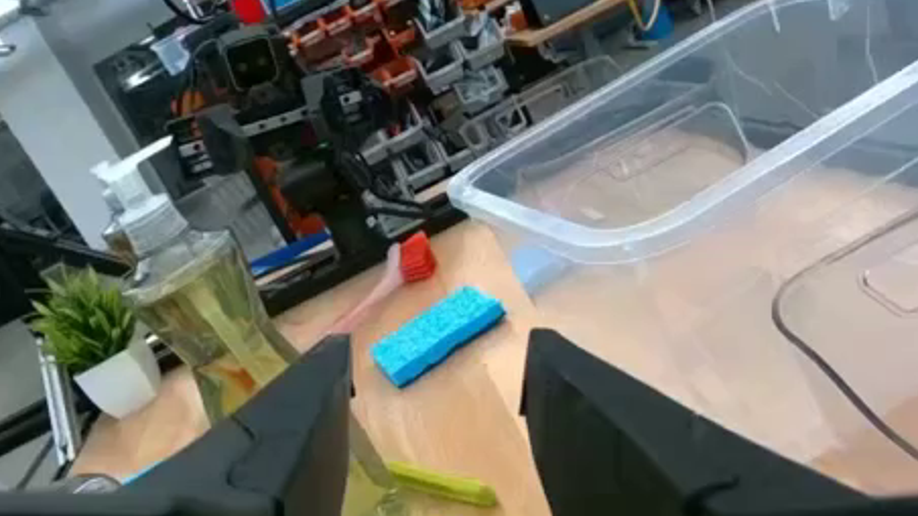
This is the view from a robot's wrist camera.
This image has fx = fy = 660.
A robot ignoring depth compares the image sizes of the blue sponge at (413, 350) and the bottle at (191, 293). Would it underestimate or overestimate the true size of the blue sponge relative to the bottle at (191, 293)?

Underestimate.

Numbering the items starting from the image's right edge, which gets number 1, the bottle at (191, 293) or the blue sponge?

The blue sponge.

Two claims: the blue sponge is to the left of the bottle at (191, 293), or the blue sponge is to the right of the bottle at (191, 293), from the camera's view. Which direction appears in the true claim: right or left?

Right.

